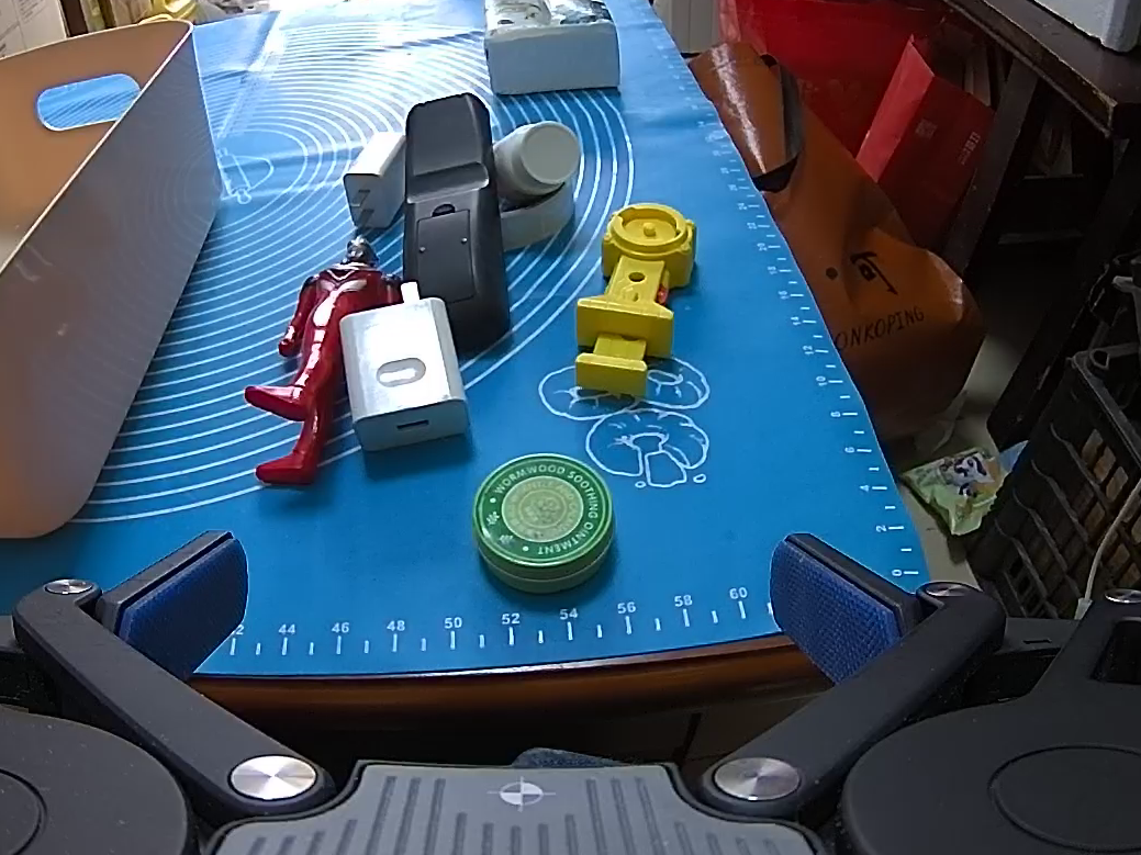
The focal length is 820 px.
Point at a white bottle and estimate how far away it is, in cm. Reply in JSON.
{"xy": [537, 154], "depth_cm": 40.3}
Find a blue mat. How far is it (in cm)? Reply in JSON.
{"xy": [405, 571], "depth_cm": 29.0}
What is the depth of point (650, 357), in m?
0.364
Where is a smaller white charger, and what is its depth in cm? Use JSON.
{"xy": [375, 181], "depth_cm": 43.4}
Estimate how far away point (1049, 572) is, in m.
0.640
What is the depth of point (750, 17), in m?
1.134
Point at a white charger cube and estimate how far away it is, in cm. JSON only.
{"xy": [405, 390], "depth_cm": 31.8}
